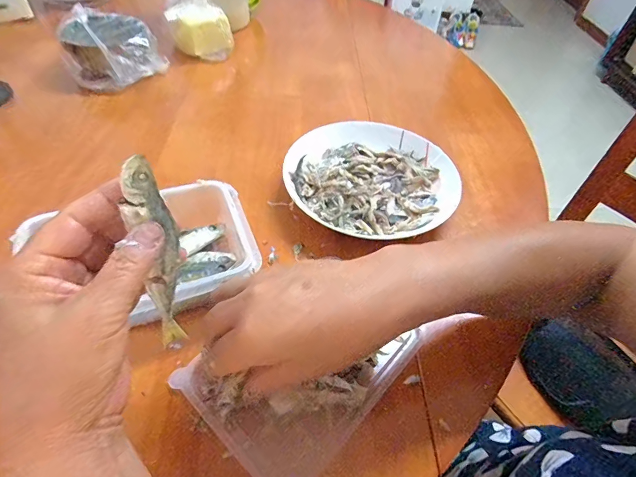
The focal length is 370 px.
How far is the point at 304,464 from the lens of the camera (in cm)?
26.8

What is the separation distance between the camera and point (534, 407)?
58.5 cm

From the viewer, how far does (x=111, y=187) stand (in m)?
0.22

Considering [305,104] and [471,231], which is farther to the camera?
[305,104]

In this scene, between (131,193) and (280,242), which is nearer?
(131,193)

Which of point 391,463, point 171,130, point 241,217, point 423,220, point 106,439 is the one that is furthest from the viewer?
point 171,130

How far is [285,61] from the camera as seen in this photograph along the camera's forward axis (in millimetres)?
684

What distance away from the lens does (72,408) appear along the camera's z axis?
0.18 metres

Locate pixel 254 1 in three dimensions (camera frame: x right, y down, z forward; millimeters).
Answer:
(-128, -488, 771)

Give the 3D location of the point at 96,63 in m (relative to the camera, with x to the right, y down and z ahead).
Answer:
(-0.318, -0.253, 0.560)

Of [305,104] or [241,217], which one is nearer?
[241,217]

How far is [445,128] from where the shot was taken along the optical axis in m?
0.57

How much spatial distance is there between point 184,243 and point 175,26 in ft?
1.43

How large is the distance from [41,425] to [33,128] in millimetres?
512

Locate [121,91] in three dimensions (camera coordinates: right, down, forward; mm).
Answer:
(-292, -221, 577)

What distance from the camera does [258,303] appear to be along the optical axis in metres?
0.22

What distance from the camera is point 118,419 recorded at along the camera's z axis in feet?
0.69

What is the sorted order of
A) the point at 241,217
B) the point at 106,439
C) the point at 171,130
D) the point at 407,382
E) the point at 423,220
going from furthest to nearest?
the point at 171,130 → the point at 423,220 → the point at 241,217 → the point at 407,382 → the point at 106,439

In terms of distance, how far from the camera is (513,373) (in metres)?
0.61

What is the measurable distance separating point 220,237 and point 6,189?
27.4 cm

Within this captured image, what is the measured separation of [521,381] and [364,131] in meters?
0.49

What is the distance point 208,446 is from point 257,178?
30.4 cm

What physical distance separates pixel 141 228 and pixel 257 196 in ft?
0.79
